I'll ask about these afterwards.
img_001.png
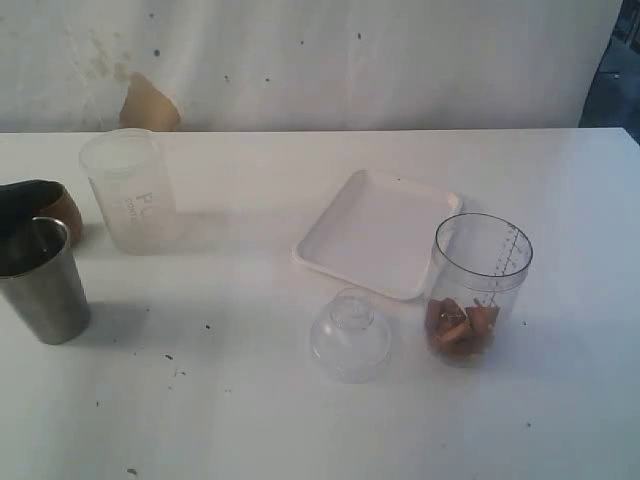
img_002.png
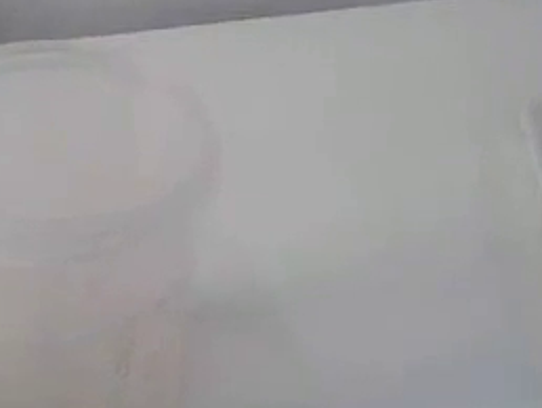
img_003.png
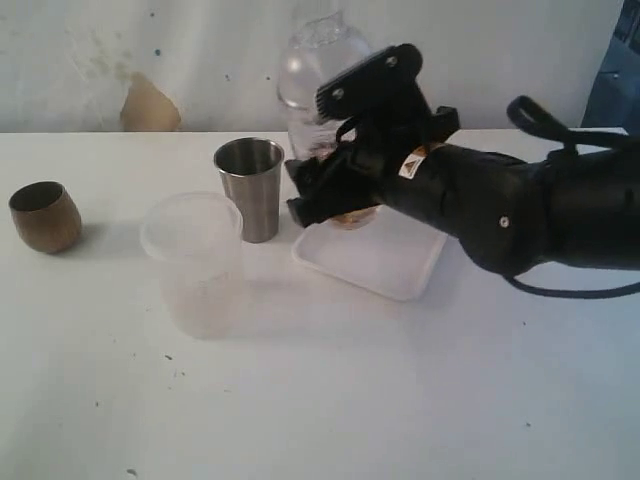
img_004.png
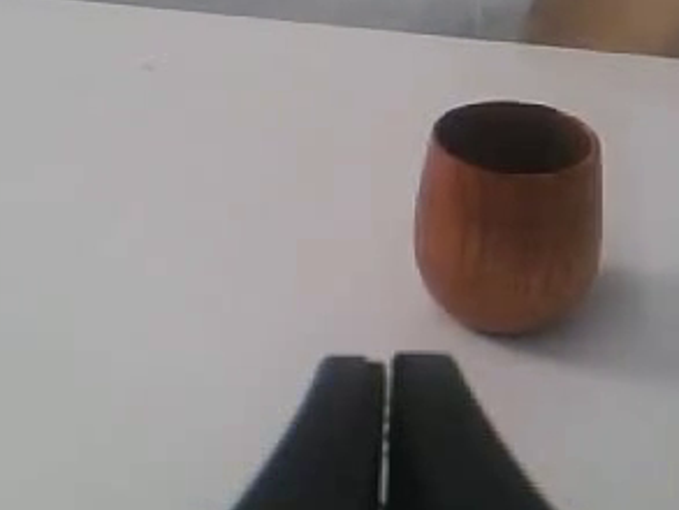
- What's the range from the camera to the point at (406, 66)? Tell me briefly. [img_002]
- Its depth is about 63.9 centimeters.
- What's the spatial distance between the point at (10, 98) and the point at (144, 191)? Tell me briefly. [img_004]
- Looks like 13.6 centimeters.
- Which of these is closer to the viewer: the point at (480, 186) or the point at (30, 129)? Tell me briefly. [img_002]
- The point at (30, 129) sits closer.
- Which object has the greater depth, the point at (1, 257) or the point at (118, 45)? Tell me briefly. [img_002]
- The point at (118, 45) lies farther out.
